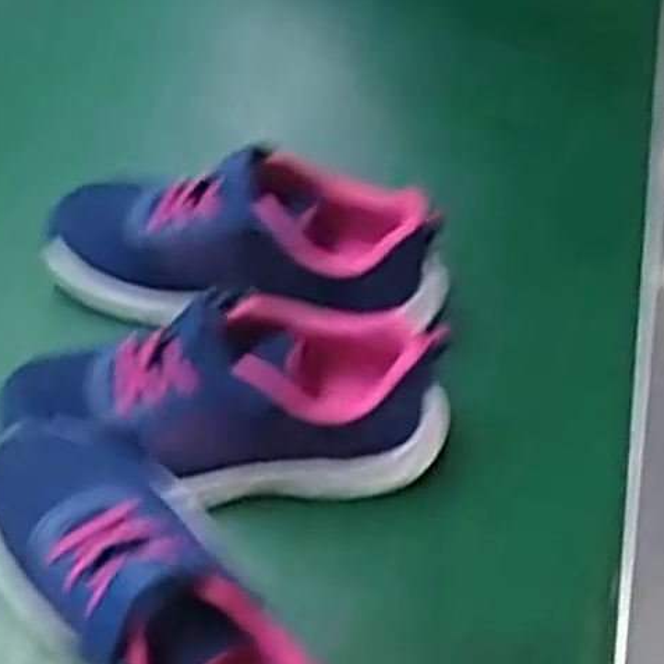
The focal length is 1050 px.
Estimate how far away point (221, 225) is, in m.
0.582
